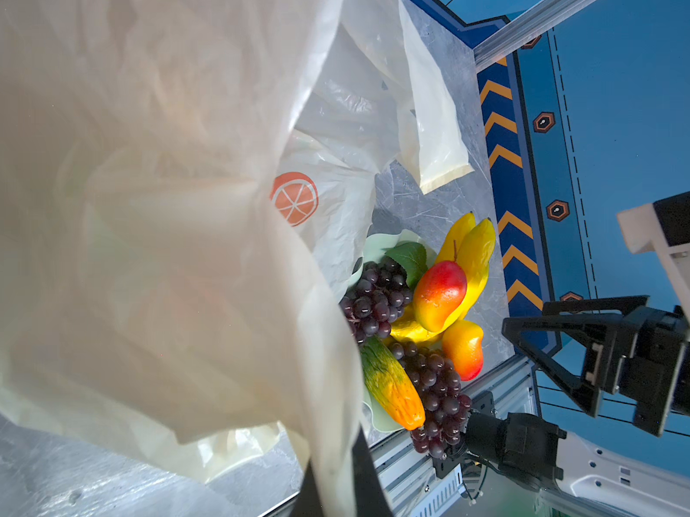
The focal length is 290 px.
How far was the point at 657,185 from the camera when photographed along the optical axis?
0.552 metres

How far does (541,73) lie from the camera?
0.682 metres

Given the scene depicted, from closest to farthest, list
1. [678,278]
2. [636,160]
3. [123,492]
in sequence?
[678,278]
[123,492]
[636,160]

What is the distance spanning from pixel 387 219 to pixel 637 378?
318mm

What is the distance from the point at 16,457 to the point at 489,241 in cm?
44.9

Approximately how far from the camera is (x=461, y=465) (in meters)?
0.515

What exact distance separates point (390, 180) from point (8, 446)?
0.475 m

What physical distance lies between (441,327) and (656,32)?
681 mm

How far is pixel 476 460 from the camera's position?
509mm

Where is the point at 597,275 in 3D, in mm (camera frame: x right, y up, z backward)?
(533, -33, -624)

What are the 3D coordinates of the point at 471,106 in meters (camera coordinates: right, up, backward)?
(0.297, 0.335, -0.686)

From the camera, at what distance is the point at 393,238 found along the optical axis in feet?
1.217

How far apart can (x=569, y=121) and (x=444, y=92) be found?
26.58 inches

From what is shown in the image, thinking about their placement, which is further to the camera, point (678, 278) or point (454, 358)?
point (454, 358)

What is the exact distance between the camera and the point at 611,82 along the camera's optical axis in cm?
59.1

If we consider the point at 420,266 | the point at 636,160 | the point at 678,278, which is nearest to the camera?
the point at 678,278

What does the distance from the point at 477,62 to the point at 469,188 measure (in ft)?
1.242

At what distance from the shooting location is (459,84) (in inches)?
25.91

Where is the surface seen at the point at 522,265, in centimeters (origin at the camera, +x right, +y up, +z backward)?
(44.2, -1.6, -73.3)

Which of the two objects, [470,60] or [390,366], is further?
[470,60]

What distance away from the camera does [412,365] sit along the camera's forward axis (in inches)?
14.35

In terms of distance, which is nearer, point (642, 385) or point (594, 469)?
point (642, 385)

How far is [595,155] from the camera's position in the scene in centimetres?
61.6
